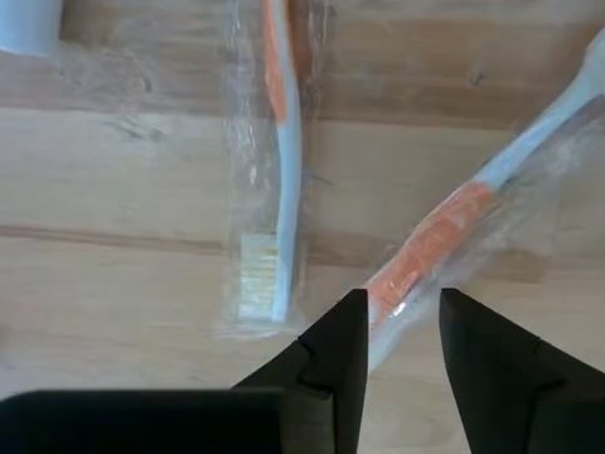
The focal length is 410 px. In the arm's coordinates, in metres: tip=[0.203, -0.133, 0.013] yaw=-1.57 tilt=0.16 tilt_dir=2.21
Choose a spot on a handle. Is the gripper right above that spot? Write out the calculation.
Handle: at (430, 246)
Going straight down, the gripper lands at: (404, 262)
Gap right in the picture ≈ 0.007 m
Gap up in the picture ≈ 0.006 m
Picture right, in the arm's axes = (cos(yaw), sin(yaw)) = (cos(-1.57), sin(-1.57)) = (0.001, -1.000)
Picture up, in the arm's axes = (-sin(yaw), cos(yaw)) = (1.000, 0.001)
Move = gap right · picture right + gap up · picture up = 0.007 · (0.001, -1.000) + 0.006 · (1.000, 0.001) = (0.006, -0.007) m
Goal = tip + move = (0.203, -0.133) + (0.006, -0.007) = (0.209, -0.140) m
Distance to move = √(0.006² + (-0.007)²) = 0.009 m
Lined up (within 0.02 m)? 0.009 < 0.02, so yes
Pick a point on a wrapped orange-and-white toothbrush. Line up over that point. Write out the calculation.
Wrapped orange-and-white toothbrush: at (512, 164)
Going straight down, the gripper lands at: (404, 262)
Gap right in the picture ≈ 0.028 m
Gap up in the picture ≈ 0.033 m
Picture right, in the arm's axes = (cos(yaw), sin(yaw)) = (cos(-1.57), sin(-1.57)) = (0.001, -1.000)
Picture up, in the arm's axes = (-sin(yaw), cos(yaw)) = (1.000, 0.001)
Move = gap right · picture right + gap up · picture up = 0.028 · (0.001, -1.000) + 0.033 · (1.000, 0.001) = (0.033, -0.028) m
Goal = tip + move = (0.203, -0.133) + (0.033, -0.028) = (0.236, -0.161) m
Distance to move = √(0.033² + (-0.028)²) = 0.043 m
Lined up to begin with (within 0.02 m)? 0.043 ≥ 0.02, so no
